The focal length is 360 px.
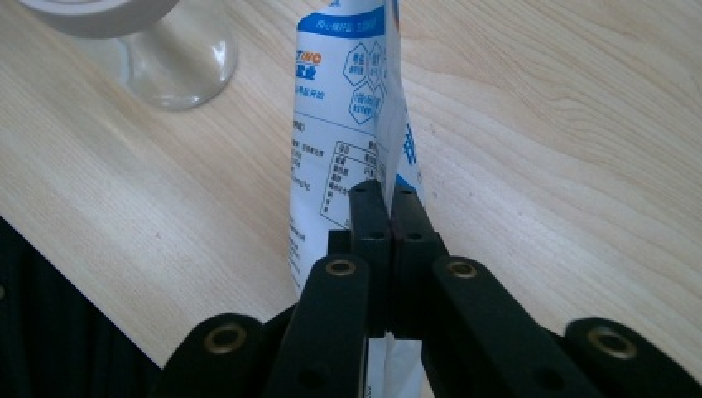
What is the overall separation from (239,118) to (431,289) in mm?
192

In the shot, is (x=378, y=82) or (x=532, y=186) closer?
(x=378, y=82)

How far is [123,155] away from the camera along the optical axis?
0.224 m

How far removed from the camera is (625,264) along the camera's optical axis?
22.2cm

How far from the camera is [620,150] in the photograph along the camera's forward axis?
234mm

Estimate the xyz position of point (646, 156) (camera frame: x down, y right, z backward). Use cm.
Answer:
(-2.8, 19.4, -23.4)

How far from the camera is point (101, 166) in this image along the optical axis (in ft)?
0.728

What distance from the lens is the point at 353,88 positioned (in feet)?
0.368

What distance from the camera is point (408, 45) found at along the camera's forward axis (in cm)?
24.3

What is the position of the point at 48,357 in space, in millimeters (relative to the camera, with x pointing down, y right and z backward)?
(111, -211, -251)

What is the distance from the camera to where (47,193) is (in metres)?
0.218

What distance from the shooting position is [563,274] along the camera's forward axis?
0.719 ft

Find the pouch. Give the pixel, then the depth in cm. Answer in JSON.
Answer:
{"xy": [348, 116], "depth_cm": 11.5}

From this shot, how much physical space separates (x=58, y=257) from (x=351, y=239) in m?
0.217

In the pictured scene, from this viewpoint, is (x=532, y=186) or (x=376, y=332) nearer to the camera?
(x=376, y=332)

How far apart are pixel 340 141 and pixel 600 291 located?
7.84 inches

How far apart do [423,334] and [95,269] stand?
0.698 feet

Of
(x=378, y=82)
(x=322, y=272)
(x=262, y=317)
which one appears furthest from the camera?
(x=262, y=317)
